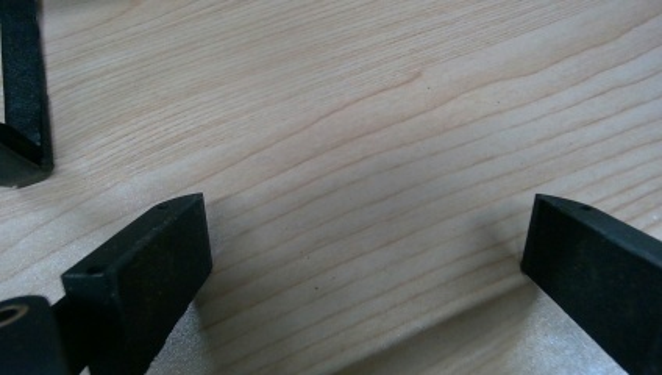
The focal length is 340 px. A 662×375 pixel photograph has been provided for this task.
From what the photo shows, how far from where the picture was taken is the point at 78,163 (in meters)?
0.12

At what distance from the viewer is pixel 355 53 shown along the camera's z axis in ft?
0.46

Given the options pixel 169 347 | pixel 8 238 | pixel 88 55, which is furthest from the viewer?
pixel 88 55

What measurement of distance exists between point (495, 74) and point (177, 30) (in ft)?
0.44

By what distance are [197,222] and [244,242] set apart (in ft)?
0.08

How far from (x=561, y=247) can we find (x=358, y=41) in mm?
108

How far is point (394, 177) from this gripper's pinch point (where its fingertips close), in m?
0.02

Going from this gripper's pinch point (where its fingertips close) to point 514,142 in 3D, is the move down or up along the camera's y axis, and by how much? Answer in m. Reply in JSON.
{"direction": "up", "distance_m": 0.024}

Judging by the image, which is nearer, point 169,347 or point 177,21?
point 169,347

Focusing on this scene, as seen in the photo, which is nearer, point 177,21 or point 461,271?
point 461,271

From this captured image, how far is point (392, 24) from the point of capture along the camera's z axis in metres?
0.15

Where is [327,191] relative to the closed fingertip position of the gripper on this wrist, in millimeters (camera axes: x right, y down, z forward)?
(-11, -6, -1)

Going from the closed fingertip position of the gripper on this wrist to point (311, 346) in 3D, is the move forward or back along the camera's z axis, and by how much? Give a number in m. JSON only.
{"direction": "back", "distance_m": 0.022}

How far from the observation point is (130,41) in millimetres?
140

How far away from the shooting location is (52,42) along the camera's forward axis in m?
0.14

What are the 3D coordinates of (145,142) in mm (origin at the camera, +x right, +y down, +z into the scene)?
(-66, -16, 119)

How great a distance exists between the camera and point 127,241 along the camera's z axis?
6.3cm

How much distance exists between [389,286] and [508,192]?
52 mm

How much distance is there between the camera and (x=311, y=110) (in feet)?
0.42

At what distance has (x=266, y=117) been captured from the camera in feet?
0.41

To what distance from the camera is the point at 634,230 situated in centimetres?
6.8

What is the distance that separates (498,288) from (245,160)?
0.09 metres

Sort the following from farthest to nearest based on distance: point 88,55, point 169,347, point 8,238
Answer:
point 88,55 → point 8,238 → point 169,347

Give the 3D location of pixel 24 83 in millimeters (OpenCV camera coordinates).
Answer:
(-112, -38, 123)

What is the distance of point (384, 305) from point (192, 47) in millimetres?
124

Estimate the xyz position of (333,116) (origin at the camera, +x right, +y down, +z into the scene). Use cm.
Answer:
(0.1, -2.7, 12.6)

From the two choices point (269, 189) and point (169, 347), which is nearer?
point (169, 347)
